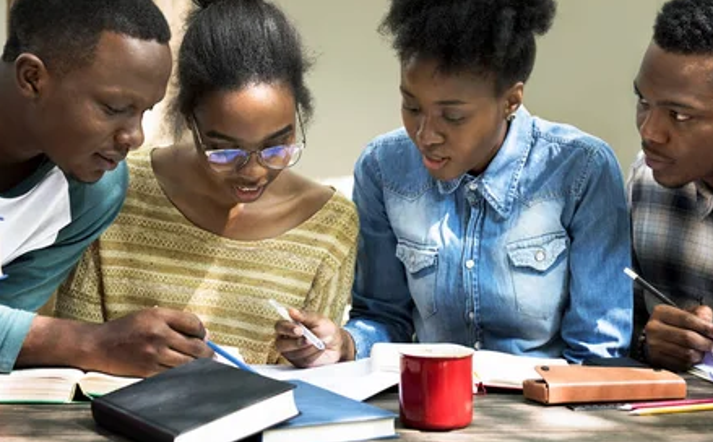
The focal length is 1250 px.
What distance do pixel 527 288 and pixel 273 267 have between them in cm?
66

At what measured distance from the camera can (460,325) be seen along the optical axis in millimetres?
3252

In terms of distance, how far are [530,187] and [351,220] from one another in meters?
0.48

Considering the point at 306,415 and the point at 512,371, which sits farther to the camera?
the point at 512,371

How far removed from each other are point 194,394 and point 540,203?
1300 mm

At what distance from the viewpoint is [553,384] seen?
2423 mm

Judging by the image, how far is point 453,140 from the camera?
3056 millimetres

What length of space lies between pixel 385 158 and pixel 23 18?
105 centimetres

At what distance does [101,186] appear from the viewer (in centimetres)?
305

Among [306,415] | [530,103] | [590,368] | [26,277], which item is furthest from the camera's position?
[530,103]

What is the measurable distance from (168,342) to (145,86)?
21.6 inches

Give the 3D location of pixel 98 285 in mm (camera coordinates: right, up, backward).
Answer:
(-673, -167, -3267)

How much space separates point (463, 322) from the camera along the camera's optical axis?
3.24 metres

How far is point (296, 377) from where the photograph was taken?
258 cm

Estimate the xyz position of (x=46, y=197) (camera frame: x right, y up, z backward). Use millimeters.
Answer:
(-722, 55, -2914)

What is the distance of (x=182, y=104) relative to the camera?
3.17m

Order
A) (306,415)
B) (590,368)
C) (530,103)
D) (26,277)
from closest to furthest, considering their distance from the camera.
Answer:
(306,415) < (590,368) < (26,277) < (530,103)

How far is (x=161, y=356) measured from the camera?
2.59 meters

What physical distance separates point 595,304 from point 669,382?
638 mm

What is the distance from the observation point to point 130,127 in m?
2.72

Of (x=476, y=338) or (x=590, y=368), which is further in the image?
(x=476, y=338)

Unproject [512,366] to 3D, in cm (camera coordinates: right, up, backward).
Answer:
(34, -31, -271)

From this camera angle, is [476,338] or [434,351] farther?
[476,338]
